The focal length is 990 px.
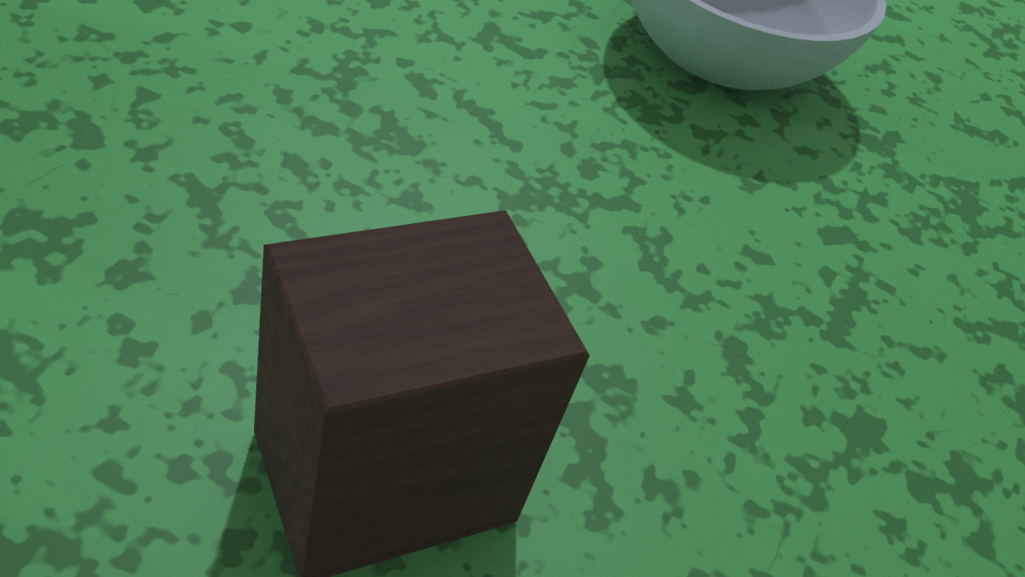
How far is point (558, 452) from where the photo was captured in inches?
8.39

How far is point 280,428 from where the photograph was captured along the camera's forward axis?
0.569ft

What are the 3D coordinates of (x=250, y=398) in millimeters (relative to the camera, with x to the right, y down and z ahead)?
(-54, 23, 205)

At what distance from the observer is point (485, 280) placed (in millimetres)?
166

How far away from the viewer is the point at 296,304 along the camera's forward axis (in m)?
0.153

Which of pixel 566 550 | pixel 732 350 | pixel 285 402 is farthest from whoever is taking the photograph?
pixel 732 350

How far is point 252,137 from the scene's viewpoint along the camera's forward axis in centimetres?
26.0

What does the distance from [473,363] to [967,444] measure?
14.9cm

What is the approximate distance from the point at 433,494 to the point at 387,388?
36mm

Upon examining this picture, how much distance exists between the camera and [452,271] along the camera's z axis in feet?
0.543

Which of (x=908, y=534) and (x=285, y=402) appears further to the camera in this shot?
(x=908, y=534)

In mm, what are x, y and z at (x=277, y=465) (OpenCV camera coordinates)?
(-43, 33, 182)

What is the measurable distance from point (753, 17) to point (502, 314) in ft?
0.767

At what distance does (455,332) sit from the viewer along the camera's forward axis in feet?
0.514

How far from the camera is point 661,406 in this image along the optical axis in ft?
0.748

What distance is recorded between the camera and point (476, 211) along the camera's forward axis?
0.260 meters

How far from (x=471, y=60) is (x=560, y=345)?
16.8 centimetres

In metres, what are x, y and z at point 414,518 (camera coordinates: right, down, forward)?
(-0.018, 0.042, 0.178)

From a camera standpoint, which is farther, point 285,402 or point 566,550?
point 566,550

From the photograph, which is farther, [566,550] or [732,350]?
[732,350]

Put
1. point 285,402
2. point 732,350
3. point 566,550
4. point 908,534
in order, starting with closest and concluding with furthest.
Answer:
point 285,402, point 566,550, point 908,534, point 732,350

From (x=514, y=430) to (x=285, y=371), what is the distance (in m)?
0.040

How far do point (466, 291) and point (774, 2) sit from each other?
23.7cm
